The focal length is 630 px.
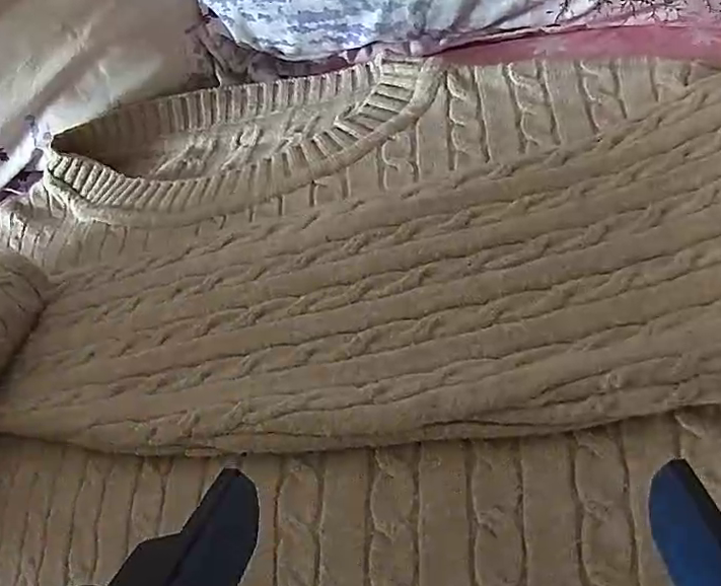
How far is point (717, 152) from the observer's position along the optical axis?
0.595 ft

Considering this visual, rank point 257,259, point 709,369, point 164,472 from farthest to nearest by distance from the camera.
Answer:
point 257,259 > point 164,472 > point 709,369

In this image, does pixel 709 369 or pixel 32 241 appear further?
pixel 32 241

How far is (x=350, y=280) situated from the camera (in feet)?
0.715

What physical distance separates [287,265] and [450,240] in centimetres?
6.3

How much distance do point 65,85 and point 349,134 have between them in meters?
0.166

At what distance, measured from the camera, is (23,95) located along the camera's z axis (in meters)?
0.301

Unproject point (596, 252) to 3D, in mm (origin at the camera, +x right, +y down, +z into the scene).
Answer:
(73, -13, 184)

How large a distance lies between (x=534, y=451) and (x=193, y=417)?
113 millimetres

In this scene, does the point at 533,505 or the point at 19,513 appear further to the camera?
the point at 19,513

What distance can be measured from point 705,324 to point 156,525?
0.174 m

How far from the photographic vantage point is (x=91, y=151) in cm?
32.3

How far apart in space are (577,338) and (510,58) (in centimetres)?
15.8

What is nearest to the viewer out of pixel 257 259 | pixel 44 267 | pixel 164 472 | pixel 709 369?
pixel 709 369

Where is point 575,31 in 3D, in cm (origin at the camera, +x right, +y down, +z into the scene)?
(9.8, -12.5, 26.5)

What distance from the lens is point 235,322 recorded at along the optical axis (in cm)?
22.5

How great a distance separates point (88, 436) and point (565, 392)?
0.557 ft

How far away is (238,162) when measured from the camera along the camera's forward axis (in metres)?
0.298

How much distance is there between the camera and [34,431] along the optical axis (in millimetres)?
227

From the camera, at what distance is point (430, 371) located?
0.182 m

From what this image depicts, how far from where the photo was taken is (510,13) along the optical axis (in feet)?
0.857

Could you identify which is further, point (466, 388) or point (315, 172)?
point (315, 172)

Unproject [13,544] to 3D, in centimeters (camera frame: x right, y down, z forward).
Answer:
(-13.4, 9.2, 19.6)
